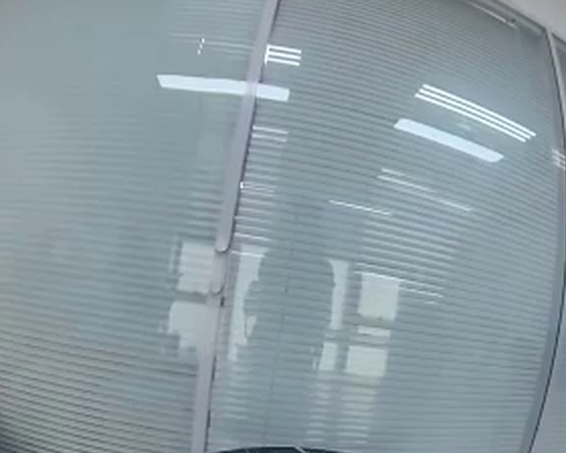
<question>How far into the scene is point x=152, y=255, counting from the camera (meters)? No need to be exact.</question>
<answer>approximately 0.70 m</answer>
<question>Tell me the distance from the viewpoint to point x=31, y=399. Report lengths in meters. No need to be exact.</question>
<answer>approximately 0.58 m</answer>
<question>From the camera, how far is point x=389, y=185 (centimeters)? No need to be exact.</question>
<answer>approximately 80 cm</answer>
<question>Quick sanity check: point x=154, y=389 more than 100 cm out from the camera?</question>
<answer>no</answer>
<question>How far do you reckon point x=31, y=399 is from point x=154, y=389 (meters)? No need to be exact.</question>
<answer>approximately 0.37 m</answer>
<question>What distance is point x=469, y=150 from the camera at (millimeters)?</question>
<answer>approximately 853 mm</answer>
